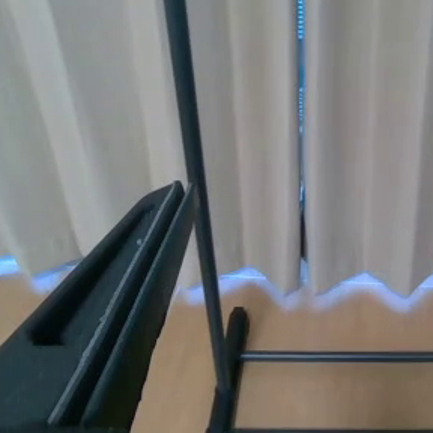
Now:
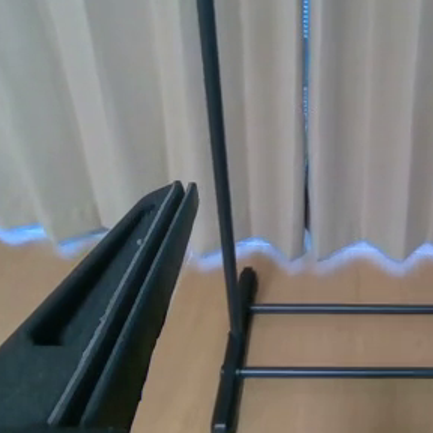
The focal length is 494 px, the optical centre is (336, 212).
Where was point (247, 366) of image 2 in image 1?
[235, 428]
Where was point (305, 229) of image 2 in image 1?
[302, 258]
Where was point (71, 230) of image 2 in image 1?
[47, 261]
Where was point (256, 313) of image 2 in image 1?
[246, 363]
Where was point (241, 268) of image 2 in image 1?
[230, 306]
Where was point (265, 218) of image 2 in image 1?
[258, 245]
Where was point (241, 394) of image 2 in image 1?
out of view
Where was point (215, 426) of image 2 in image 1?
out of view
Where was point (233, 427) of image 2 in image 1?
out of view
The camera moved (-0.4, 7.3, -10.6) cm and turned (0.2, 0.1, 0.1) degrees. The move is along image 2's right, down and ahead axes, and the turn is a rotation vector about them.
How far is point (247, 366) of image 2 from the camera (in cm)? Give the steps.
In image 1: (235, 428)
Lens distortion: small
With the camera's turn undone = (235, 428) rotated by (-0.2, -0.1, -0.1) degrees = (234, 430)
Parallax in y = 430 - 366 = 64 px
Pixels from centre = 430 - 212 = 218 px
Depth = (focal length · move down - pixels from centre · move ahead) / parallax = (494 · 7.3 - 218 · (-10.6)) / 64 = (3606.2 - (-2310.8)) / 64 = 5917 / 64 = 92.5 cm
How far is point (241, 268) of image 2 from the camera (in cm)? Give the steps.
In image 1: (230, 306)
Lens distortion: small
With the camera's turn undone = (230, 306) rotated by (-0.2, -0.1, -0.1) degrees = (229, 308)
Parallax in y = 308 - 268 = 40 px
Pixels from centre = 308 - 212 = 96 px
Depth = (focal length · move down - pixels from centre · move ahead) / parallax = (494 · 7.3 - 96 · (-10.6)) / 40 = (3606.2 - (-1017.6)) / 40 = 4623.8 / 40 = 115.6 cm
